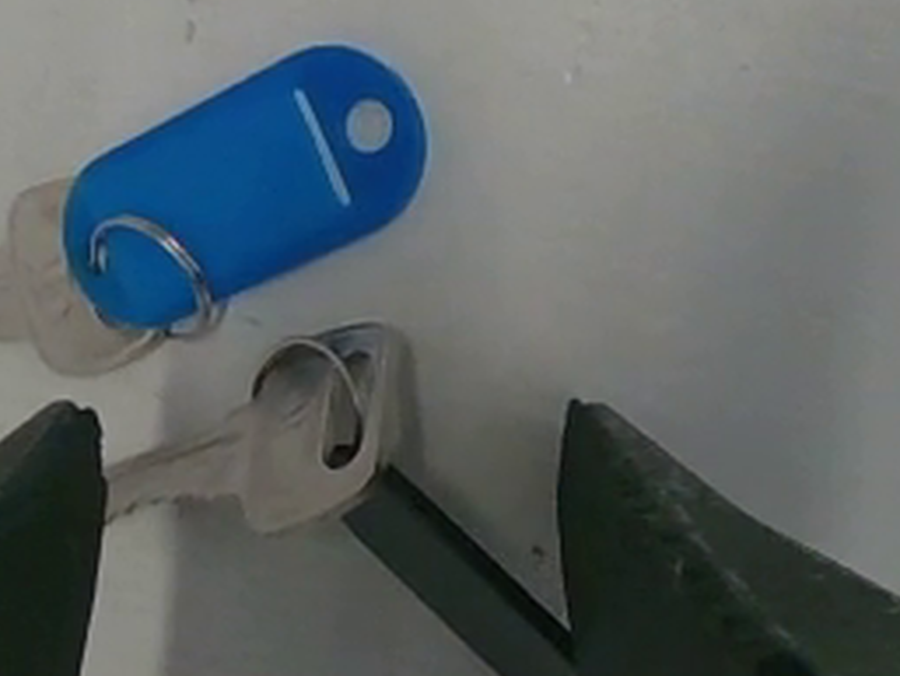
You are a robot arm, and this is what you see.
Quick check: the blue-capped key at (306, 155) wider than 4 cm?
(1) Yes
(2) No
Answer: 2
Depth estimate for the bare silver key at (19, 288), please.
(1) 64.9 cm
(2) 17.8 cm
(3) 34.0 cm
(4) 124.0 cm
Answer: 2
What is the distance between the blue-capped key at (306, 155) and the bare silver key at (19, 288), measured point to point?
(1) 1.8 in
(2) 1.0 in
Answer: 1
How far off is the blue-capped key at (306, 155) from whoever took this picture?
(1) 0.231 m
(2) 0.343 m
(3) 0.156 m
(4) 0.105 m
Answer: 3
